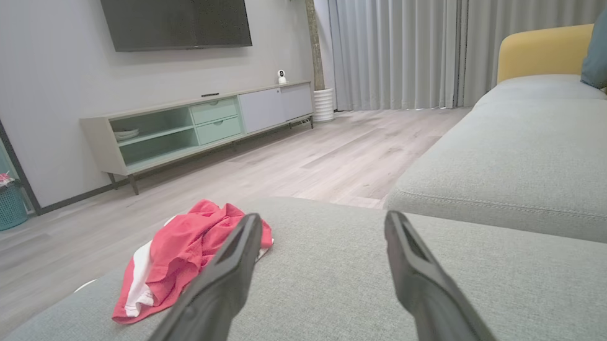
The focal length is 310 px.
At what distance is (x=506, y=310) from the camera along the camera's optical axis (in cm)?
23.3

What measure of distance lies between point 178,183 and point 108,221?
21.51 inches

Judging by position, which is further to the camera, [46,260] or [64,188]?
[64,188]

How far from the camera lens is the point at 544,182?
1.683 ft

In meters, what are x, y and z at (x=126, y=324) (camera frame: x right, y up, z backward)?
(-0.185, -0.161, -0.312)

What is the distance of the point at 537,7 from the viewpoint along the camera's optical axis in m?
2.805

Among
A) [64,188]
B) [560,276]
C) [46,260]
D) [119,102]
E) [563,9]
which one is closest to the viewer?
[560,276]

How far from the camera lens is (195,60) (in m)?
2.628

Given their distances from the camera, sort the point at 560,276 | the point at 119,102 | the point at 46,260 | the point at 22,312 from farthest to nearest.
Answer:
1. the point at 119,102
2. the point at 46,260
3. the point at 22,312
4. the point at 560,276

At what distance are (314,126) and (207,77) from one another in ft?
4.171

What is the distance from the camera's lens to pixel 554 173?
524mm

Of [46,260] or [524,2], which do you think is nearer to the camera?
[46,260]

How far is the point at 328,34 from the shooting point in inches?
157.76

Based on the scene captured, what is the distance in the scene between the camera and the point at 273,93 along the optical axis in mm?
2864

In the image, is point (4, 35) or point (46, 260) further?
point (4, 35)

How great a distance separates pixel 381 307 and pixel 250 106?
2.547 m

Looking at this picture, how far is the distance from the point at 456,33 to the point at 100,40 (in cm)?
319.7

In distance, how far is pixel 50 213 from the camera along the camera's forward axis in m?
1.922

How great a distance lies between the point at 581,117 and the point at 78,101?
2.529m

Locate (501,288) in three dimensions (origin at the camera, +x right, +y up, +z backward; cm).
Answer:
(18.1, -10.7, -25.8)

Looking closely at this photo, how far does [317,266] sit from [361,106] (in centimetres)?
399.6

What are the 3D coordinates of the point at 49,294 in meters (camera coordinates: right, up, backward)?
(-0.915, -0.444, -1.078)

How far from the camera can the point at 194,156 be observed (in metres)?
2.795
